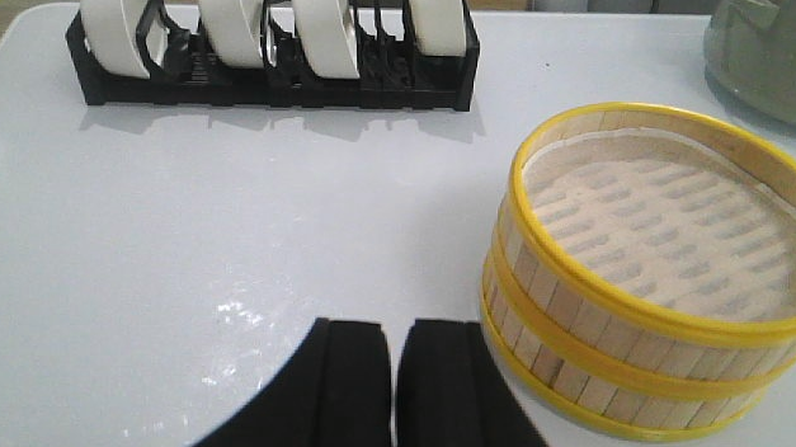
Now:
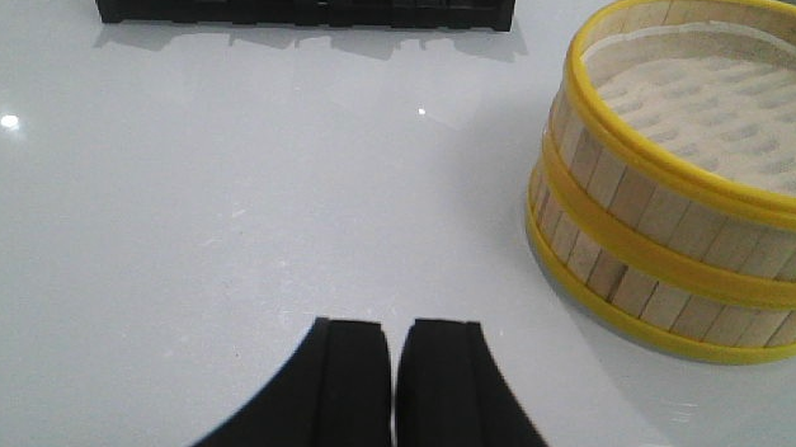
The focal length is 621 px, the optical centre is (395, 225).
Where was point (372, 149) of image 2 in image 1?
[341, 233]
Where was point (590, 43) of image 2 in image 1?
[533, 153]
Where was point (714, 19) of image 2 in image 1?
[643, 125]
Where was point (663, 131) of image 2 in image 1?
[595, 236]
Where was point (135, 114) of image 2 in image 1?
[119, 201]
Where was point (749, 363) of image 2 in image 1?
[673, 442]
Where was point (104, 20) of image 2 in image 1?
[88, 103]
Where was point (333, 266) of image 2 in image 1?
hidden
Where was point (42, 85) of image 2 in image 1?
[30, 171]
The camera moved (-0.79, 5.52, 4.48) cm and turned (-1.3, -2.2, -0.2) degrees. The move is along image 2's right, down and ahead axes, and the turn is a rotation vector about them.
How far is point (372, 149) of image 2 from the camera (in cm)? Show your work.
In image 1: (341, 233)
Lens distortion: small
With the camera's turn undone = (341, 233) rotated by (1.3, 2.2, 0.2) degrees = (365, 219)
Parallax in y = 219 - 149 = 70 px
Pixels from centre = 219 - 225 = -6 px
Depth = (focal length * move down - pixels from centre * move ahead) / parallax = (621 * 5.52 - (-6) * 4.48) / 70 = (3427.92 - (-26.88)) / 70 = 3454.8 / 70 = 49.4 cm
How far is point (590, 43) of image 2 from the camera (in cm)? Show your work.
In image 1: (533, 153)
Lens distortion: small
With the camera's turn undone = (533, 153) rotated by (1.3, 2.2, 0.2) degrees = (559, 138)
Parallax in y = 138 - 43 = 95 px
Pixels from centre = 138 - 225 = -87 px
Depth = (focal length * move down - pixels from centre * move ahead) / parallax = (621 * 5.52 - (-87) * 4.48) / 95 = (3427.92 - (-389.76)) / 95 = 3817.68 / 95 = 40.2 cm
